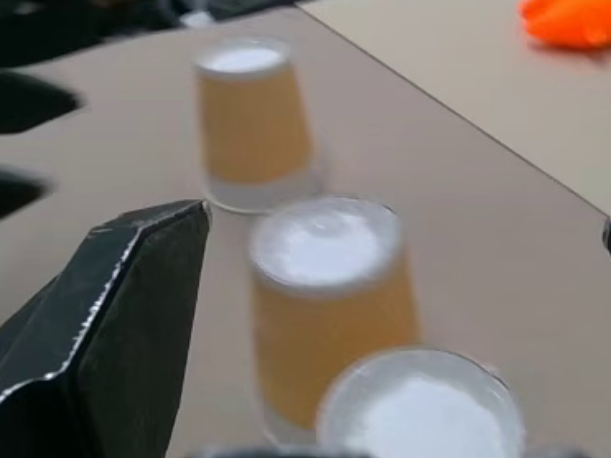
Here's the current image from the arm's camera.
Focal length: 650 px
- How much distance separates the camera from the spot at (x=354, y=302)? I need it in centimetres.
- It's roughly 21.4 cm from the lens.
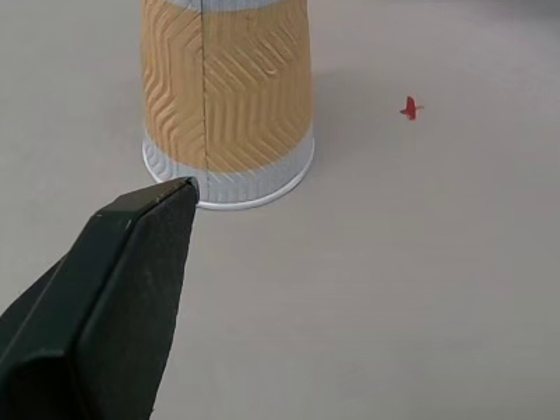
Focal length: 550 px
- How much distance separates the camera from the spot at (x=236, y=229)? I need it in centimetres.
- It's roughly 21.3 cm from the lens.
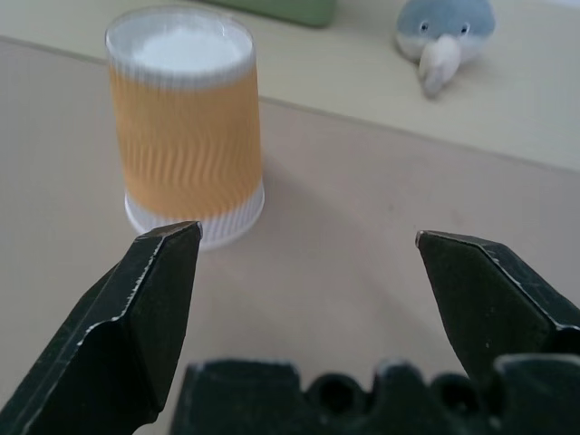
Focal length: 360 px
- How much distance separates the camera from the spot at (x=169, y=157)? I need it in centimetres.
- It's roughly 14.3 cm from the lens.
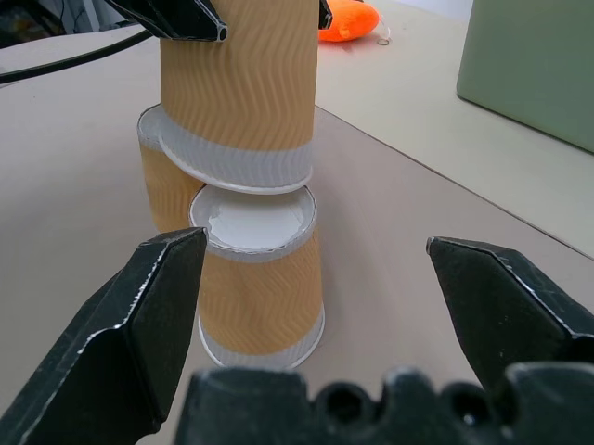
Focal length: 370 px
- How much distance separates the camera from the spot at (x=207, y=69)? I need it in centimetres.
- It's roughly 12.5 cm from the lens.
